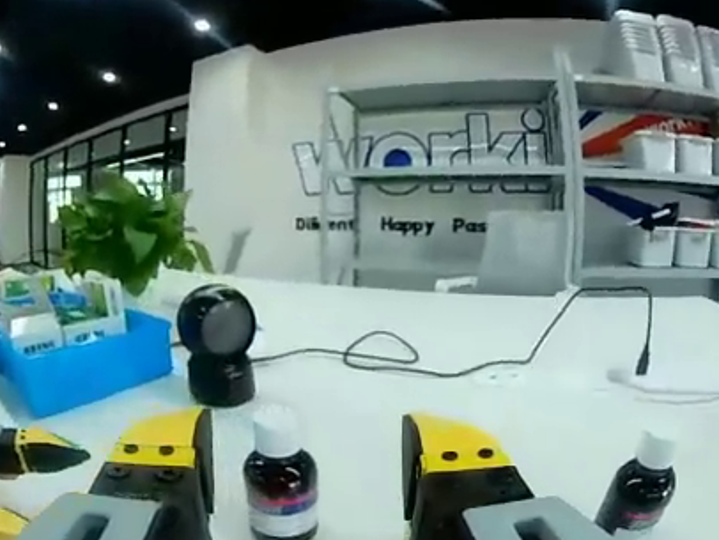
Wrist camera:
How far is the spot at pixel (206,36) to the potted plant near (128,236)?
3.19 m

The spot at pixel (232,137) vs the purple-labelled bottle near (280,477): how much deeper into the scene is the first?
2.74 m

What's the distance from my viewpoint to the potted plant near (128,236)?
0.60 m

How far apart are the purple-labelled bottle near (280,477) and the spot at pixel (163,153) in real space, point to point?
4.83 m

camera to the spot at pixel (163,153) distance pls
4.08 m

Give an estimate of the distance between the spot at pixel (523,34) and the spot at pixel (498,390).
2.81 m

